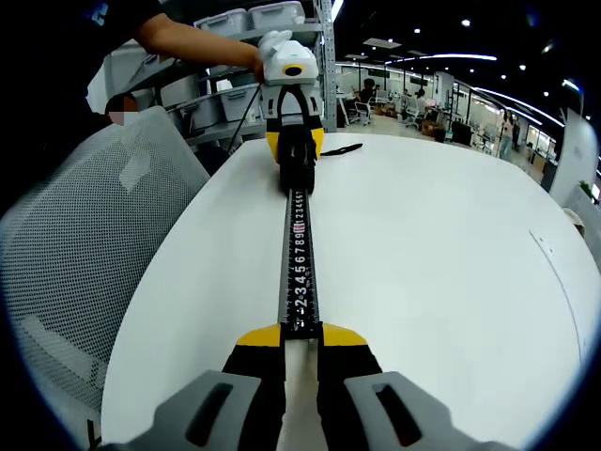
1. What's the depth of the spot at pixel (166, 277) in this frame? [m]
around 0.165 m
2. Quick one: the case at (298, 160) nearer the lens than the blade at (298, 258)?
no
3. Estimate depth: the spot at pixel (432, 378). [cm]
around 8.6 cm
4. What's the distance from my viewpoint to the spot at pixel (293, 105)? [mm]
around 989 mm
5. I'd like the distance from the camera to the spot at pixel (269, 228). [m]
around 0.213 m
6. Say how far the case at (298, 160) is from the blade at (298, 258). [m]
around 0.132 m
